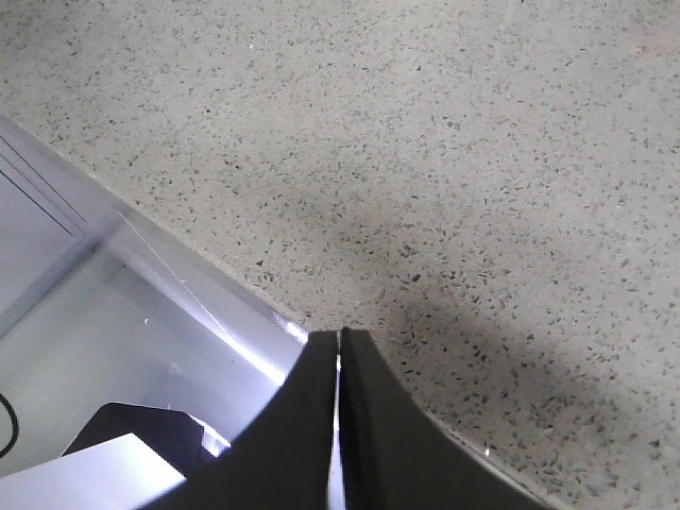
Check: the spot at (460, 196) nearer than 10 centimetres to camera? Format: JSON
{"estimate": false}

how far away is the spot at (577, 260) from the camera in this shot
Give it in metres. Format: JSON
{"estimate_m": 0.212}

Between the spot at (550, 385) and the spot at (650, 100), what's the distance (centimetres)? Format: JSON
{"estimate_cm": 14.8}

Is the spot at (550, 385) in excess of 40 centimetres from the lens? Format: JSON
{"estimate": false}

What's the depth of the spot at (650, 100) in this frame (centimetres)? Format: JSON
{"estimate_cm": 24.7}

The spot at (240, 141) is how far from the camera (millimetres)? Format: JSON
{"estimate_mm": 253}

